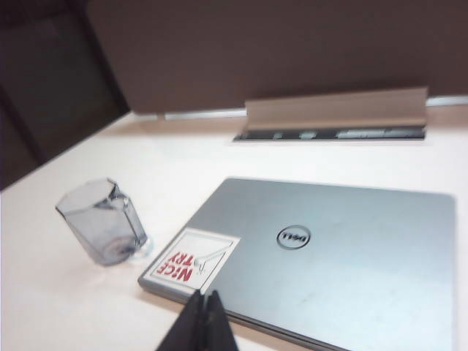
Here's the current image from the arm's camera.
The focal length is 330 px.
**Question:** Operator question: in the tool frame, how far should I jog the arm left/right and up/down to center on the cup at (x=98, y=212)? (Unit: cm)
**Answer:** left: 17 / down: 18

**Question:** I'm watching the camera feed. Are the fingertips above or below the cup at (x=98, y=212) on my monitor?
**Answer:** below

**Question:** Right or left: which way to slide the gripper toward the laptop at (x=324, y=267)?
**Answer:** right

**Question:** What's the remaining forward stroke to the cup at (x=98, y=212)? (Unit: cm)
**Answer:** 27

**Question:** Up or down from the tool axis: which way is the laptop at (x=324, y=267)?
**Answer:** down

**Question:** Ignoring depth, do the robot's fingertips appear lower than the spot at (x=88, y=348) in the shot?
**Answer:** no

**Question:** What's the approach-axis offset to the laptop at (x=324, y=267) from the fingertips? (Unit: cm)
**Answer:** 19

